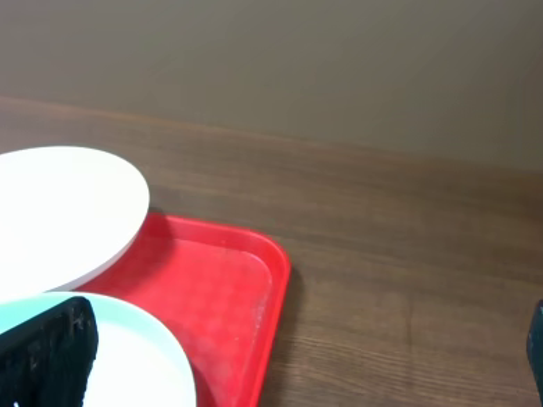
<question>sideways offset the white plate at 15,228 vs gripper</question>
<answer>Roughly 26 centimeters to the left for the white plate at 15,228.</answer>
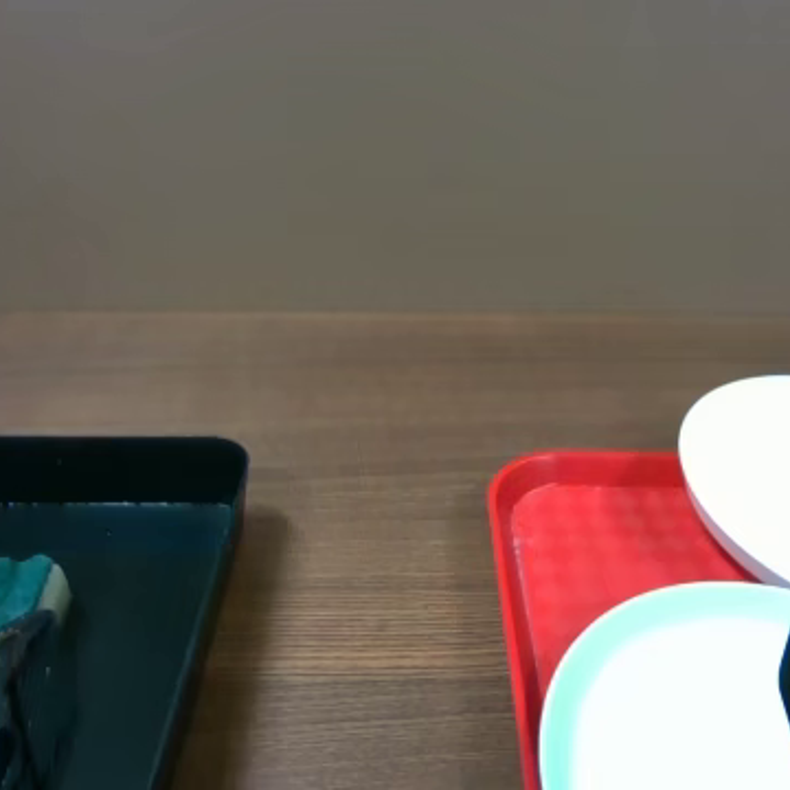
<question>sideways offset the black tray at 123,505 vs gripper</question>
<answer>Roughly 16 centimeters to the left for the black tray at 123,505.</answer>
